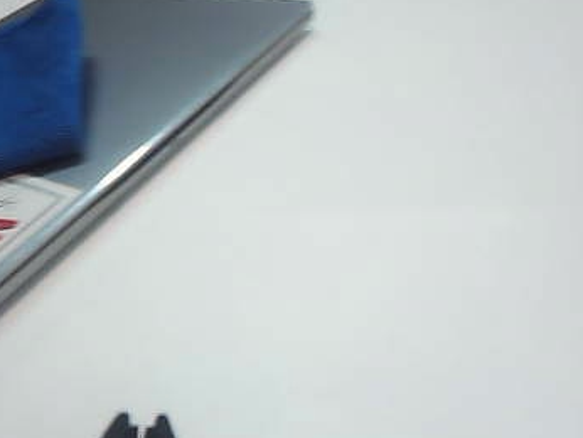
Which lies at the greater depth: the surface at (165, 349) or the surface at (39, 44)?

The surface at (39, 44) is more distant.

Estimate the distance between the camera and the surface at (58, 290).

Around 0.331 m.

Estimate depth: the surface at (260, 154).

That's 0.397 m.

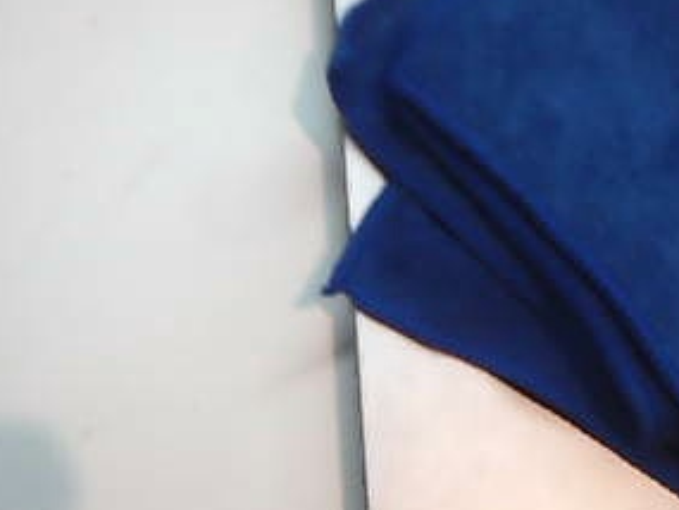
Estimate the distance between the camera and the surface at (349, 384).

Around 0.312 m.

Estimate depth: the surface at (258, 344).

That's 0.315 m.

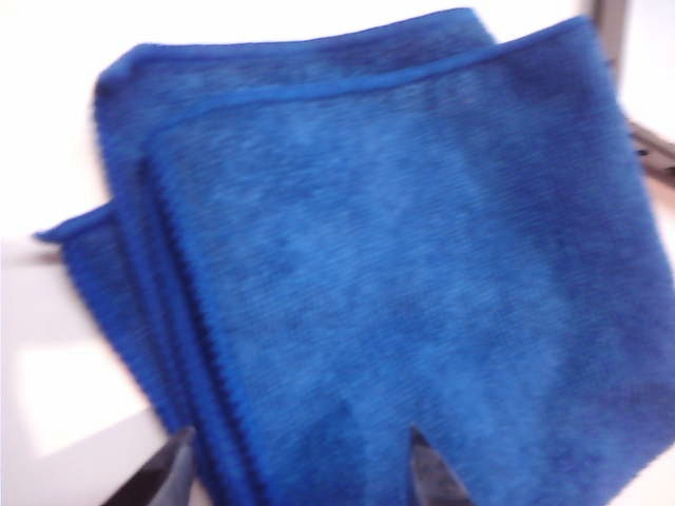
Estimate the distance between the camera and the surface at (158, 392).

Around 0.121 m.

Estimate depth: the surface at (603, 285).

That's 0.148 m.

